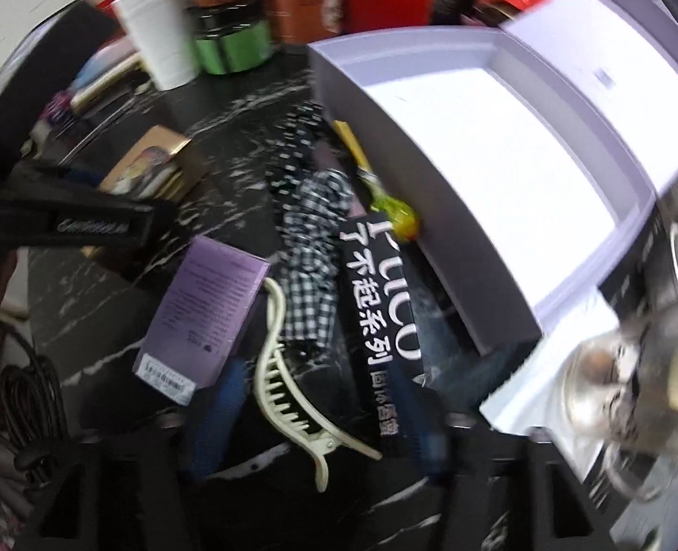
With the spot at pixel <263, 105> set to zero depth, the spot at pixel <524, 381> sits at -7.2 cm.
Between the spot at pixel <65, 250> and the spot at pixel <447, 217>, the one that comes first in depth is the spot at pixel <447, 217>.
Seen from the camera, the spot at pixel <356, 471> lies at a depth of 13.3 cm.
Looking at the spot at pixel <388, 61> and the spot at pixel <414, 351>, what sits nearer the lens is the spot at pixel <414, 351>.
